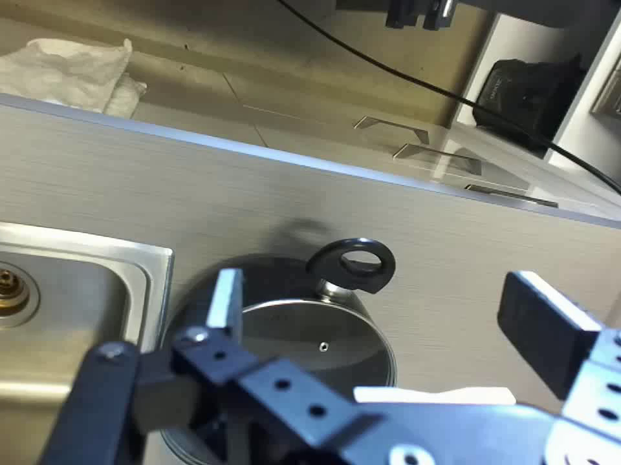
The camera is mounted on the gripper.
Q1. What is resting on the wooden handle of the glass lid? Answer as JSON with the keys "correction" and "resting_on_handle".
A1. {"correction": "The handle of the glass lid is black, not wooden.", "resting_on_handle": null}

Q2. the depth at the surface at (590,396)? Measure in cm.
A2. 9.2 cm

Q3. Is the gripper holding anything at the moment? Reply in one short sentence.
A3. No, its jaws are open and don't appear to be holding anything.

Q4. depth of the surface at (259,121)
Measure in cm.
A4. 81.6 cm

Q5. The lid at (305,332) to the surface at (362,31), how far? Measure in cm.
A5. 108.9 cm

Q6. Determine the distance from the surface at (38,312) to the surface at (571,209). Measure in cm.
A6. 80.1 cm

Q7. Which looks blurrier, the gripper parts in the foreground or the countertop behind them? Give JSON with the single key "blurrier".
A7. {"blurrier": "gripper parts"}

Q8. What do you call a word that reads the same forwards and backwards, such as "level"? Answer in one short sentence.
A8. It is called a palindrome.

